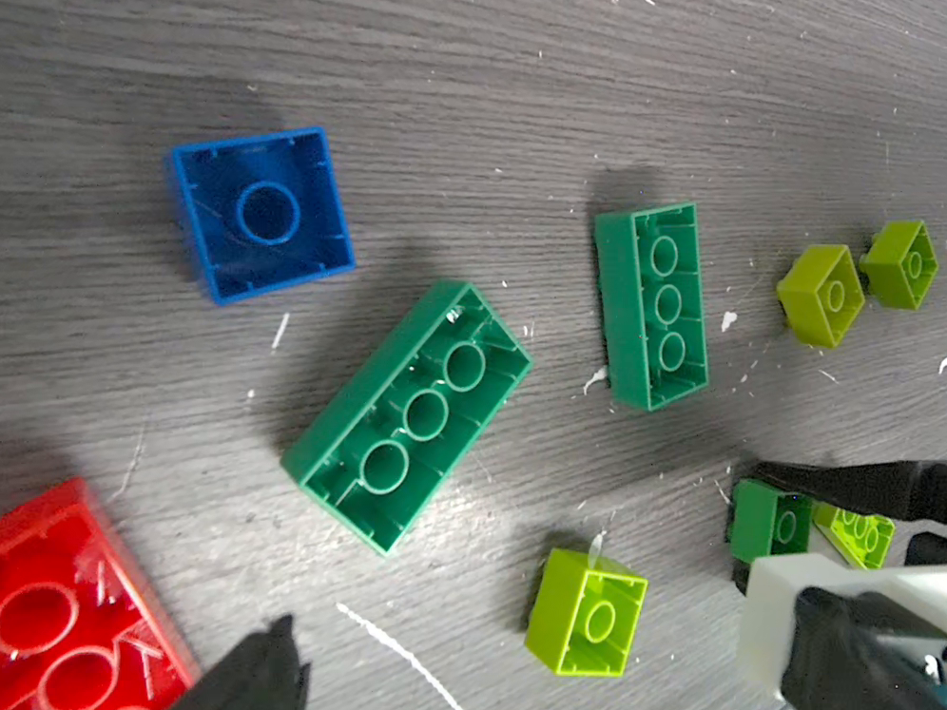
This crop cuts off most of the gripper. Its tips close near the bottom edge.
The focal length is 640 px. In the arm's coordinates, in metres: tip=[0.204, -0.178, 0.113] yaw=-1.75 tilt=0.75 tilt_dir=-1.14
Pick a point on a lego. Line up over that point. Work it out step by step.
Lego: at (410, 418)
Spot straight below the gripper: (350, 513)
Offset right in the image ~ 0.019 m
Offset up in the image ~ 0.020 m
Image right, in the arm's axes = (cos(yaw), sin(yaw)) = (cos(-1.75), sin(-1.75)) = (-0.178, -0.984)
Image up, in the arm's axes = (-sin(yaw), cos(yaw)) = (0.984, -0.178)
Move = offset right * image right + offset up * image up = 0.019 * (-0.178, -0.984) + 0.020 * (0.984, -0.178) = (0.016, -0.022) m
New position = tip + move = (0.204, -0.178) + (0.016, -0.022) = (0.220, -0.200) m
Length of the move = sqrt(0.016**2 + (-0.022)**2) = 0.027 m
Already lined up (within 0.02 m)? 0.027 >= 0.02, so no
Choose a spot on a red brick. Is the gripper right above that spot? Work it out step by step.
Red brick: at (39, 651)
Spot straight below the gripper: (350, 513)
Offset right in the image ~ -0.061 m
Offset up in the image ~ -0.012 m
Image right, in the arm's axes = (cos(yaw), sin(yaw)) = (cos(-1.75), sin(-1.75)) = (-0.178, -0.984)
Image up, in the arm's axes = (-sin(yaw), cos(yaw)) = (0.984, -0.178)
Move = offset right * image right + offset up * image up = -0.061 * (-0.178, -0.984) + (-0.012) * (0.984, -0.178) = (-0.001, 0.062) m
New position = tip + move = (0.204, -0.178) + (-0.001, 0.062) = (0.203, -0.116) m
Length of the move = sqrt((-0.001)**2 + 0.062**2) = 0.062 m
Lined up (within 0.02 m)? 0.062 >= 0.02, so no
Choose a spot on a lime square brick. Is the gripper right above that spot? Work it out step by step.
Lime square brick: at (586, 613)
Spot straight below the gripper: (350, 513)
Offset right in the image ~ 0.079 m
Offset up in the image ~ -0.050 m
Image right, in the arm's axes = (cos(yaw), sin(yaw)) = (cos(-1.75), sin(-1.75)) = (-0.178, -0.984)
Image up, in the arm's axes = (-sin(yaw), cos(yaw)) = (0.984, -0.178)
Move = offset right * image right + offset up * image up = 0.079 * (-0.178, -0.984) + (-0.050) * (0.984, -0.178) = (-0.063, -0.069) m
New position = tip + move = (0.204, -0.178) + (-0.063, -0.069) = (0.141, -0.247) m
Length of the move = sqrt((-0.063)**2 + (-0.069)**2) = 0.093 m
Lined up (within 0.02 m)? 0.093 >= 0.02, so no
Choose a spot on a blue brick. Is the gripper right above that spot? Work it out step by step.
Blue brick: at (262, 214)
Spot straight below the gripper: (350, 513)
Offset right in the image ~ -0.017 m
Offset up in the image ~ 0.068 m
Image right, in the arm's axes = (cos(yaw), sin(yaw)) = (cos(-1.75), sin(-1.75)) = (-0.178, -0.984)
Image up, in the arm's axes = (-sin(yaw), cos(yaw)) = (0.984, -0.178)
Move = offset right * image right + offset up * image up = -0.017 * (-0.178, -0.984) + 0.068 * (0.984, -0.178) = (0.070, 0.005) m
New position = tip + move = (0.204, -0.178) + (0.070, 0.005) = (0.274, -0.173) m
Length of the move = sqrt(0.070**2 + 0.005**2) = 0.070 m
Lined up (within 0.02 m)? 0.070 >= 0.02, so no
